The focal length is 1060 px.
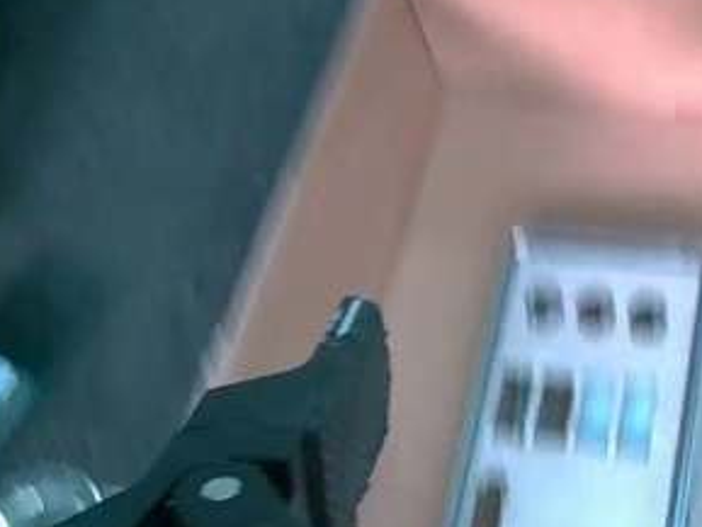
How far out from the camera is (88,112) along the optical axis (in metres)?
0.353

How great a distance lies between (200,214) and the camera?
325 millimetres

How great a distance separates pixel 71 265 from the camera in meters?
0.329

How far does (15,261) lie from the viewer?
335mm

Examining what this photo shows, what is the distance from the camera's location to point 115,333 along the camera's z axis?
315mm

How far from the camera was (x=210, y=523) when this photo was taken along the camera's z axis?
11.3 centimetres

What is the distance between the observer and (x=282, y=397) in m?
0.139

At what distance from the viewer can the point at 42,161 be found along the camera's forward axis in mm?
349
